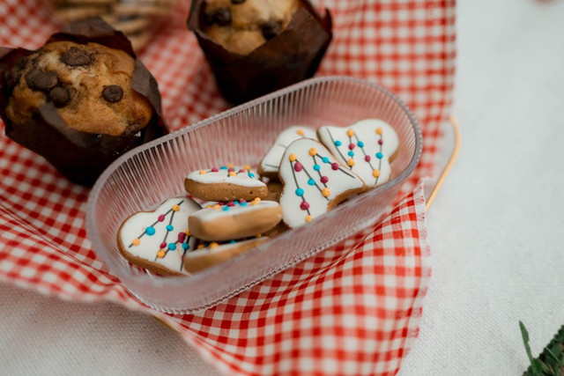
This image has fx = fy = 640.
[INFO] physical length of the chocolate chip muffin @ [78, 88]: 8.8 cm.
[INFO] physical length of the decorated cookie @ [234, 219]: 4.9 cm.
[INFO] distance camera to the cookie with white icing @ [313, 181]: 36.9 cm.
